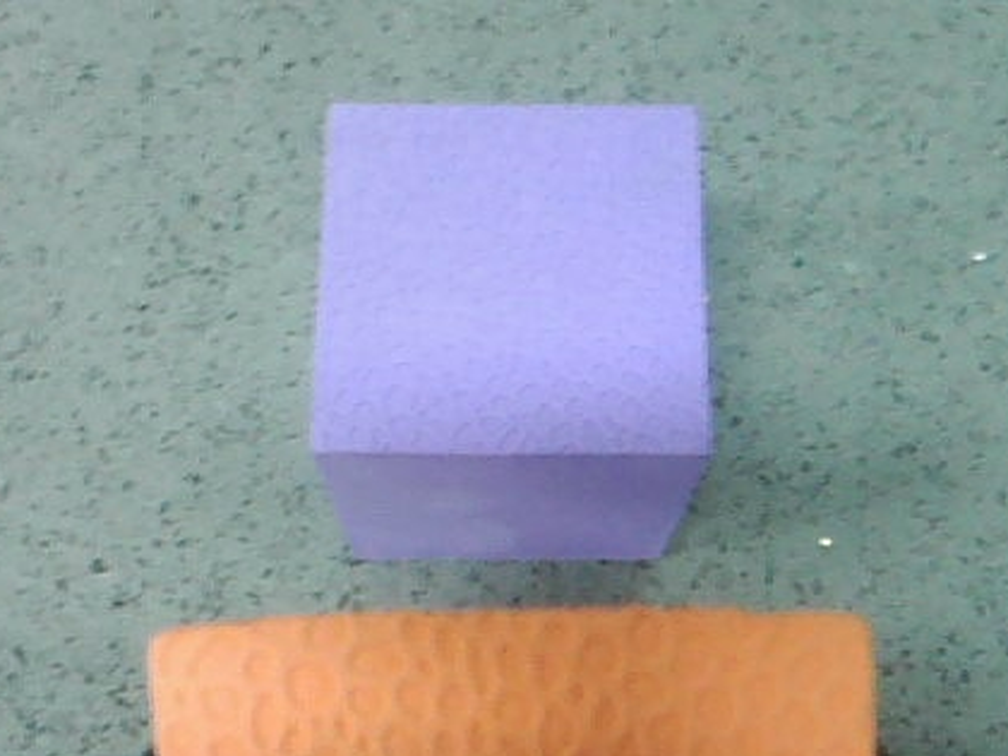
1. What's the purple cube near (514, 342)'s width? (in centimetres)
5.9
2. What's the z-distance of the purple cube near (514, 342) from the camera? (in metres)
0.179
